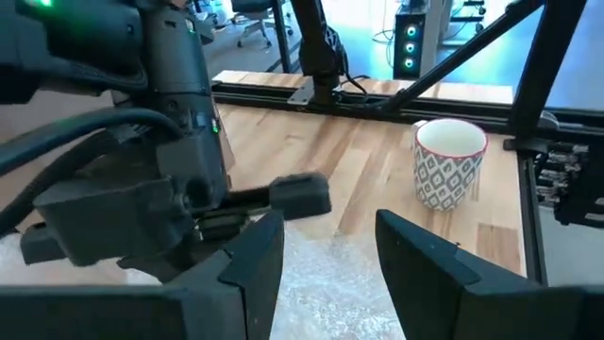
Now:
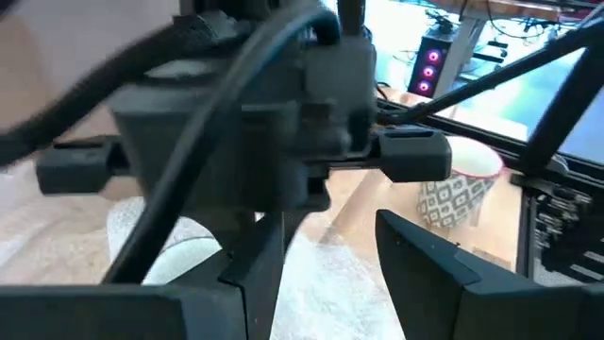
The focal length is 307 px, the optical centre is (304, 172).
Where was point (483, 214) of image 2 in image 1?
[482, 186]
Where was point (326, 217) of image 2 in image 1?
[331, 220]
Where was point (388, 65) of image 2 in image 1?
[370, 50]
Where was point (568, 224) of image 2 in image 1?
[573, 175]
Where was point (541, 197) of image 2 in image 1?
[538, 156]
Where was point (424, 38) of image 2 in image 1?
[397, 16]
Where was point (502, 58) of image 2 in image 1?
[481, 15]
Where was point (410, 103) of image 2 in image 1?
[391, 91]
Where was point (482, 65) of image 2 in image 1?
[463, 27]
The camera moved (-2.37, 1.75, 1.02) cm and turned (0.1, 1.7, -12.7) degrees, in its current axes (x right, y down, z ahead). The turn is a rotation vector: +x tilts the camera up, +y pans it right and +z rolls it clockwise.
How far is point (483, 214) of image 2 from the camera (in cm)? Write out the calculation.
Same point in image 1: (482, 186)
Lens distortion: small
Without the rotation = (482, 186) rotated by (-0.1, -1.7, 12.7) degrees = (463, 223)
Parallax in x = 463 - 483 = -20 px
Pixels from centre = 463 - 304 = 159 px
Depth = (focal length * move right - pixels from centre * move ahead) / parallax = (307 * (-2.37) - 159 * 1.02) / (-20) = (-727.59 - 162.18) / (-20) = -889.77 / (-20) = 44.5 cm
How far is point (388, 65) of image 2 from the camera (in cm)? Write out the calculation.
Same point in image 1: (370, 50)
Lens distortion: small
Without the rotation = (370, 50) rotated by (-0.1, -1.7, 12.7) degrees = (385, 68)
Parallax in x = 385 - 388 = -3 px, too small to triangulate
Depth by eye ≈ 274.6 cm
